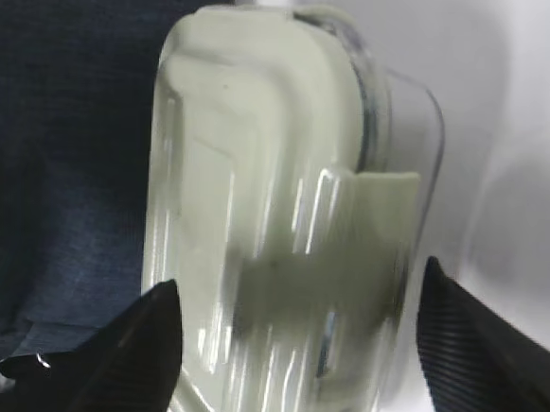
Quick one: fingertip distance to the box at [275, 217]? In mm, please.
27mm
